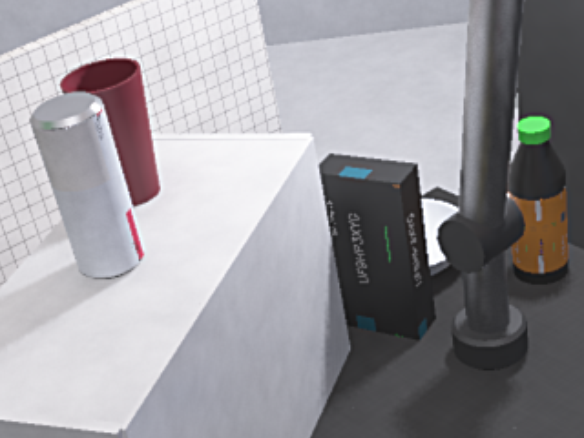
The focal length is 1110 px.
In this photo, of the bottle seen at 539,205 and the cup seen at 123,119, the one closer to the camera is the cup.
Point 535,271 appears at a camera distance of one hundred thirteen centimetres.
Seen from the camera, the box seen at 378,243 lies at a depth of one hundred five centimetres.
